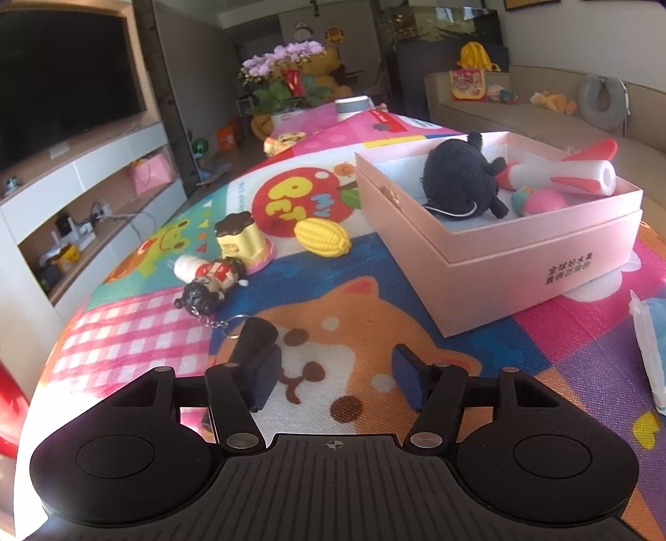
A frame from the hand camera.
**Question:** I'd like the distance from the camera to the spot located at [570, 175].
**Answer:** 20.3 cm

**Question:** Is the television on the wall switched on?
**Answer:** No, its screen is dark.

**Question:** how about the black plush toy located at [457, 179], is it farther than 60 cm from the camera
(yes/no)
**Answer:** No

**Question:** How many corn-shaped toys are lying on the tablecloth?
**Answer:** There is one corn-shaped toy on the tablecloth.

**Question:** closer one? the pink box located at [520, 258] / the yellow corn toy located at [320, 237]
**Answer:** The pink box

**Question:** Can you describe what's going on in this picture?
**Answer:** A black two-fingered gripper faces a table with a colorful cartoon cloth, where small toys lie beside an open box holding more items, with a living room behind.

